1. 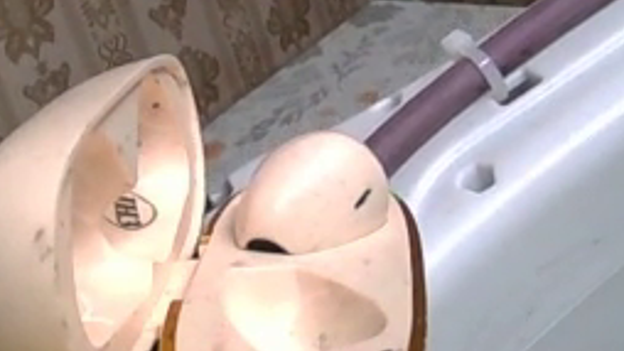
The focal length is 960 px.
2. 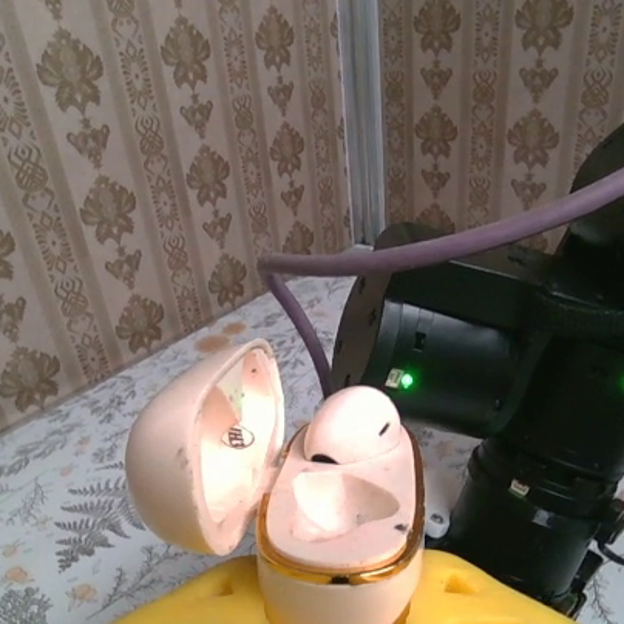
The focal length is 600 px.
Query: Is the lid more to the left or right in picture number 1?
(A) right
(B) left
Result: (B) left
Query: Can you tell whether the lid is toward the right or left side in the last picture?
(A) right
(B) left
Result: (B) left
